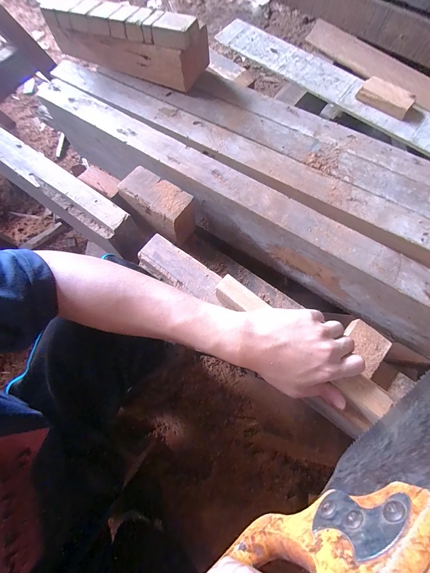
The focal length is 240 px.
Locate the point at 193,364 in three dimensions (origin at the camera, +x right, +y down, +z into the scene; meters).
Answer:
(-0.059, 0.211, 0.657)

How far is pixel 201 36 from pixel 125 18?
0.130 m

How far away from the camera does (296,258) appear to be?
40.0 cm

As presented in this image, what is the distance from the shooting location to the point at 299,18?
1214mm

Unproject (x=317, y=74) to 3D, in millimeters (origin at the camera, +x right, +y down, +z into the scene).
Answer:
(278, -573, 659)

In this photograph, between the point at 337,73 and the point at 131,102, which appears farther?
the point at 337,73

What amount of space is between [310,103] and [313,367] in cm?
73.6

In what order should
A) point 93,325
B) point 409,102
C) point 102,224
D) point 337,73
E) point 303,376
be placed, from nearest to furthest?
1. point 303,376
2. point 93,325
3. point 102,224
4. point 409,102
5. point 337,73

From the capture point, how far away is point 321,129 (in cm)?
41.4

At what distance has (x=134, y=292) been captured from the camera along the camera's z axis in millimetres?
247

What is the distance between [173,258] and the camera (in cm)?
34.2

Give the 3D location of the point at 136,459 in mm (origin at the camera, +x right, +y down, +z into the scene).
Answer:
(-193, 427, 599)

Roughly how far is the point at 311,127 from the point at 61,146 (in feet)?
3.626

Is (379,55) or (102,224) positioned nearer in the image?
(102,224)

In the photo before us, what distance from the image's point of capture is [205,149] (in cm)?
40.3

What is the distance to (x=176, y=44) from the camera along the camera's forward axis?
1.237 feet

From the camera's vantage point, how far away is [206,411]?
0.640 metres

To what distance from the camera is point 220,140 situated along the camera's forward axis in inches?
15.88

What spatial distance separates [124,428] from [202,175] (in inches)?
24.71

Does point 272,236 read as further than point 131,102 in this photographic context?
No

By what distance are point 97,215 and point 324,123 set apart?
0.408 meters

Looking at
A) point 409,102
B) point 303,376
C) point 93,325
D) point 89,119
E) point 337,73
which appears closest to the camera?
point 303,376

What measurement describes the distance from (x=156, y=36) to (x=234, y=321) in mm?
459
